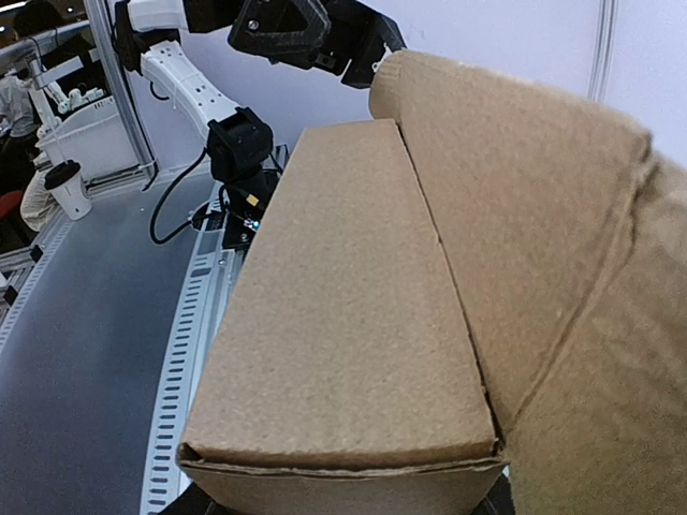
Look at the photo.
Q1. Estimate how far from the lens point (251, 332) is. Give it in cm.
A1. 6.6 cm

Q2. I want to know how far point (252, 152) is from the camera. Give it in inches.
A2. 18.2 in

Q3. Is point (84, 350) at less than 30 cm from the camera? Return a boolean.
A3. False

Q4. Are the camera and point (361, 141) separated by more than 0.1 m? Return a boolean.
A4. True

